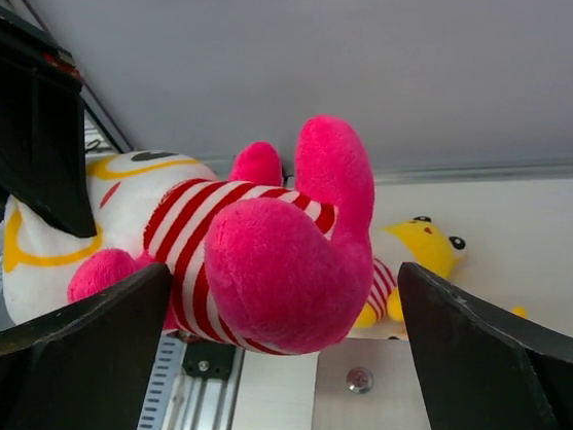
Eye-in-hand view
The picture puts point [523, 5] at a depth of 48.3 centimeters.
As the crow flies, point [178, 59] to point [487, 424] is 64.1 centimeters.
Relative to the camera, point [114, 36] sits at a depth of 60.4 centimeters.
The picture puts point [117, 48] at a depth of 62.0 centimeters.
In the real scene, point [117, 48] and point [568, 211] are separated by 71.4 centimeters, point to point.
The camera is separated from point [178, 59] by 61.9 centimeters.
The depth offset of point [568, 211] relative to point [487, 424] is 48.6 centimeters.
